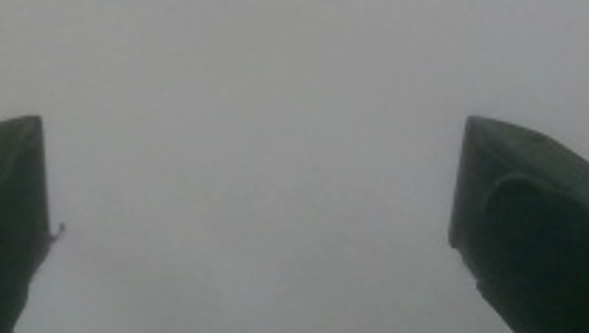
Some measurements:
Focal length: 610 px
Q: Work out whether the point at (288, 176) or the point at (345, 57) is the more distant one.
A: the point at (345, 57)
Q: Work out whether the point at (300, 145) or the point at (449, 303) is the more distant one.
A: the point at (300, 145)
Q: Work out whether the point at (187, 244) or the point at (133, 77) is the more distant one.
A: the point at (133, 77)
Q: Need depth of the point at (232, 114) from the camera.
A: 21.3 centimeters
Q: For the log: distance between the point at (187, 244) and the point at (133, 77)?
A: 7.7 centimeters
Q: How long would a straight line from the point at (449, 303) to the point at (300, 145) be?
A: 6.6 centimeters
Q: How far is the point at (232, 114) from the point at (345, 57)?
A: 5.7 centimeters
